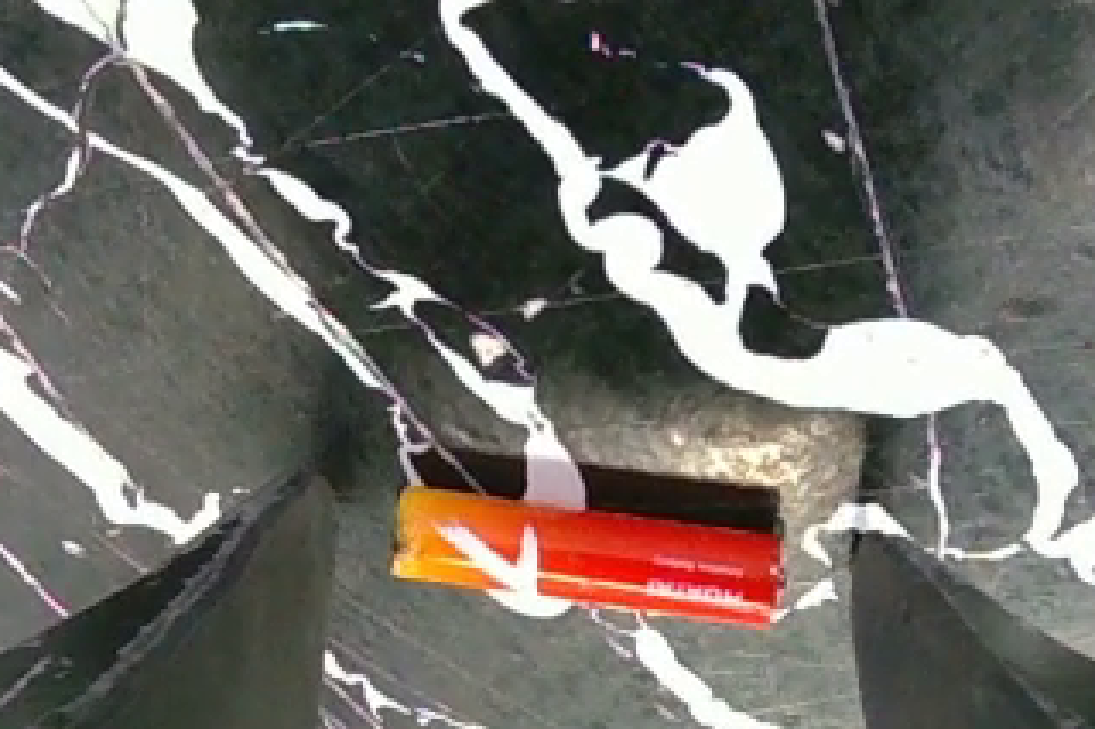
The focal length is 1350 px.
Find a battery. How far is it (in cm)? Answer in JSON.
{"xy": [597, 559], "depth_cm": 14.7}
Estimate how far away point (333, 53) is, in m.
0.130
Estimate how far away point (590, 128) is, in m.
0.131
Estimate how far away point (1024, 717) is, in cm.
9.3
